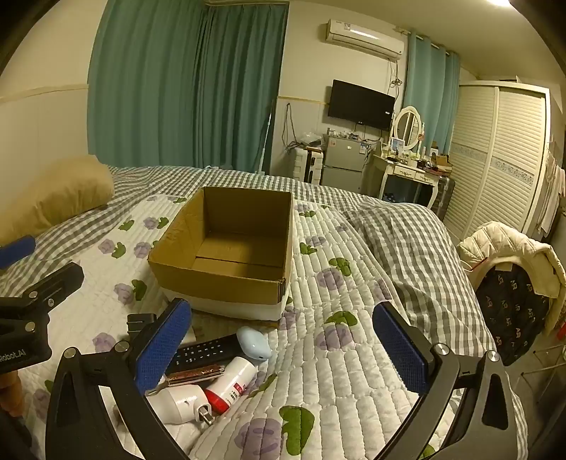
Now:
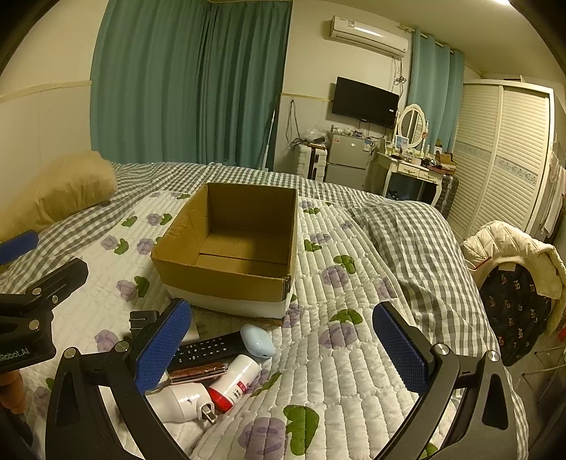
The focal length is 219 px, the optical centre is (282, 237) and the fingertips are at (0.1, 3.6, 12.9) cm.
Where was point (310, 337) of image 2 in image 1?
[305, 339]
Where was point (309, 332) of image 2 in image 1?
[304, 334]
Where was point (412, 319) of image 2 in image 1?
[408, 320]
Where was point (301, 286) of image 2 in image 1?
[297, 288]
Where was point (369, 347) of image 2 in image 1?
[364, 348]
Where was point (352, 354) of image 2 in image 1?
[346, 355]
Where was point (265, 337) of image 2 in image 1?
[261, 339]
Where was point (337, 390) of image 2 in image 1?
[332, 391]
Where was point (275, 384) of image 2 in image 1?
[271, 385]
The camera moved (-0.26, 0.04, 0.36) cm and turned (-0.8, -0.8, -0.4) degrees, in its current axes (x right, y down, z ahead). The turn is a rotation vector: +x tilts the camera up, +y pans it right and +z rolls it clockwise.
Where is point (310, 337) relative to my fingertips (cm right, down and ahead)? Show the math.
In image 1: (305, 339)
Lens distortion: small
Corrected for the turn = (305, 339) rotated by (0.8, 0.8, 0.4) degrees = (307, 336)
Shift in x = 307 - 310 = -3 px, too small to triangulate
Estimated depth ≈ 25.7 cm
Right of the camera ≈ 3.6 cm
Down from the camera ≈ 12.7 cm
Offset = (right, down, depth) - fingertips = (3.6, 12.7, 25.7) - (0.1, 3.6, 12.9) = (3.5, 9.1, 12.8) cm
Between the fingers? no
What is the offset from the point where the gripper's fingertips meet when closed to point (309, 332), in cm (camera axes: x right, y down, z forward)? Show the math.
In image 1: (304, 334)
Lens distortion: small
Corrected for the turn = (304, 334) rotated by (0.8, 0.8, 0.4) degrees = (306, 331)
Shift in x = 306 - 309 = -3 px, too small to triangulate
Estimated depth ≈ 28.0 cm
Right of the camera ≈ 3.7 cm
Down from the camera ≈ 13.0 cm
Offset = (right, down, depth) - fingertips = (3.7, 13.0, 28.0) - (0.1, 3.6, 12.9) = (3.6, 9.4, 15.1) cm
Between the fingers? no
